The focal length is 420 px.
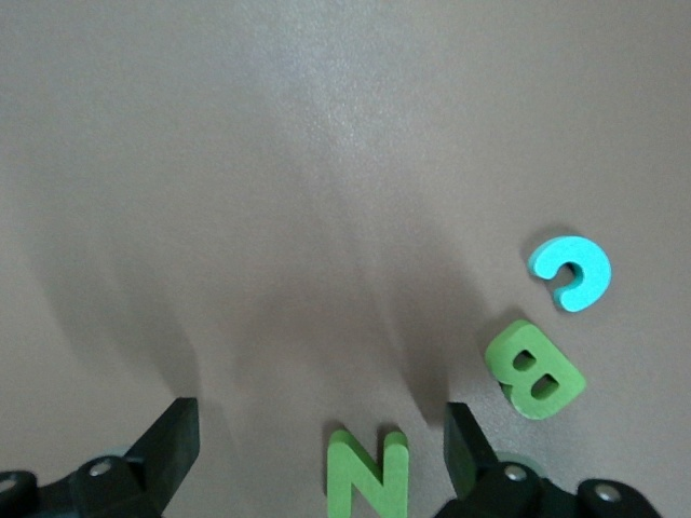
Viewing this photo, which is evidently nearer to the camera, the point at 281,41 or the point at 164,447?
the point at 164,447

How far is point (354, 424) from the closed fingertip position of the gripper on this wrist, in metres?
0.015

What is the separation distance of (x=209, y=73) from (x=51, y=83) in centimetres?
5.9

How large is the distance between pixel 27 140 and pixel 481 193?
0.547ft

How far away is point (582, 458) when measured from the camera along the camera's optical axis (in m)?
0.153

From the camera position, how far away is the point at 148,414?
0.161 m

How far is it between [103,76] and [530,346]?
179 mm

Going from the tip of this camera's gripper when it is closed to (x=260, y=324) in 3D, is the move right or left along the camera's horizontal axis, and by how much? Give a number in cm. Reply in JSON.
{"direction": "left", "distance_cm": 2.2}

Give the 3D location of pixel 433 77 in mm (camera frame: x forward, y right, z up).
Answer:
(143, 29, 64)

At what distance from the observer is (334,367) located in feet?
0.508

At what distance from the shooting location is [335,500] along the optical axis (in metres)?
0.152

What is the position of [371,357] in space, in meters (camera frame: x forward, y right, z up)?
(0.154, 0.008, -0.035)

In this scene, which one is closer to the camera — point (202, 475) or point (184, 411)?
point (184, 411)

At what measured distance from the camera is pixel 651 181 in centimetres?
14.2

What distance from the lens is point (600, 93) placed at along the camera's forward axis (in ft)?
0.461

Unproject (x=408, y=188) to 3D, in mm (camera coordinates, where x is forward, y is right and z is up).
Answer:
(147, 21, 26)

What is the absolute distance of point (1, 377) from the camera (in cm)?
16.3

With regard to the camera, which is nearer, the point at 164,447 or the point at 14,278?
the point at 164,447

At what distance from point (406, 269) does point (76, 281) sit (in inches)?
4.90

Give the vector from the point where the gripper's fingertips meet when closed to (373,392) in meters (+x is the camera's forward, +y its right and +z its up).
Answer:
(-0.009, 0.019, 0.014)

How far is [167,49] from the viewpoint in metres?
0.148

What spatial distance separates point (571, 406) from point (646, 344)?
3.4 cm

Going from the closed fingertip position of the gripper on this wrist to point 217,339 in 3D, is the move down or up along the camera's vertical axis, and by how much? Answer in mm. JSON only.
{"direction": "up", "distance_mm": 34}

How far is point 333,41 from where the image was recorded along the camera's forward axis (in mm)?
144

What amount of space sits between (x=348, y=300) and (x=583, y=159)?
0.313 ft
